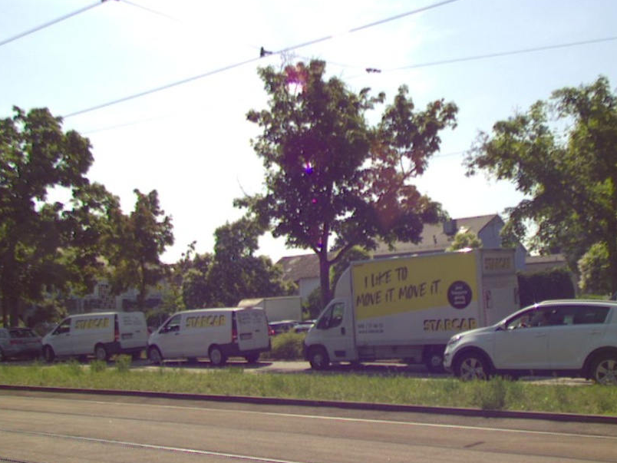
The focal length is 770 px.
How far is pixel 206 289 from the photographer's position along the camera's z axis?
6042cm

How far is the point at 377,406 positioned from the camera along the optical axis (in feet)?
38.8

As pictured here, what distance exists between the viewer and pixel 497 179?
20156mm

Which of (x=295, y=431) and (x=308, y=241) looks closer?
(x=295, y=431)

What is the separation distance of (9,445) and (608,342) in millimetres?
9697

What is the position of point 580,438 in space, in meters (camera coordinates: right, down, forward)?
(3.17, 2.33, 8.64)

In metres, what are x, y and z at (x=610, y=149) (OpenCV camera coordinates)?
(7.77, -2.04, 19.88)

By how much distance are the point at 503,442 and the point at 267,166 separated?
1910 centimetres

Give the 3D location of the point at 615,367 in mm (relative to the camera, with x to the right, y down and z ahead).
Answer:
(5300, 2272, 12941)

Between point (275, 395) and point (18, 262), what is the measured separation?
3507cm

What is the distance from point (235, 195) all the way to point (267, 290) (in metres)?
35.6

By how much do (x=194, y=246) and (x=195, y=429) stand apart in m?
23.9

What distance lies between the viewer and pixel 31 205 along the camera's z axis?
39738 millimetres

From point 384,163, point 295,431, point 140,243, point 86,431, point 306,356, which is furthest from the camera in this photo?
point 140,243

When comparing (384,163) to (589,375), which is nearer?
(589,375)

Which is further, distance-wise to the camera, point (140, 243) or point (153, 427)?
point (140, 243)

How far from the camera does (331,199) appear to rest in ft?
83.9

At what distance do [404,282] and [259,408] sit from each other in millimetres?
8657

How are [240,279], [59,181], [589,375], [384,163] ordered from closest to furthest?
[589,375] → [384,163] → [59,181] → [240,279]

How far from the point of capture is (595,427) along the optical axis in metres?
9.37

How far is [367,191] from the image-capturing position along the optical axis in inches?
1028

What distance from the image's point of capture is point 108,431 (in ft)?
35.6

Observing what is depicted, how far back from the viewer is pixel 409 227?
84.4ft
